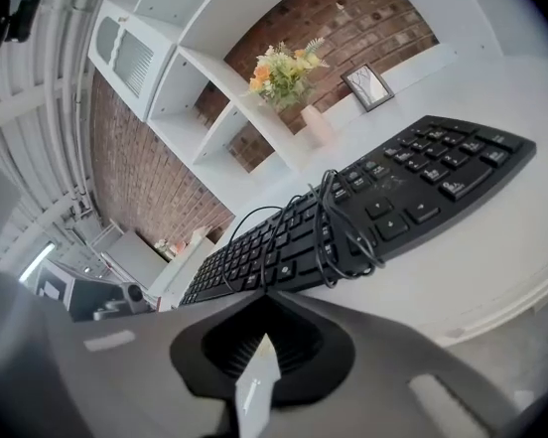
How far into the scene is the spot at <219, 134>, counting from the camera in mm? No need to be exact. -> About 416 mm.
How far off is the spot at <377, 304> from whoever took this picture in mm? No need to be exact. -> About 80 mm.
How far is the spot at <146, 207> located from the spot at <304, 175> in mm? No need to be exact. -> About 1694 mm.
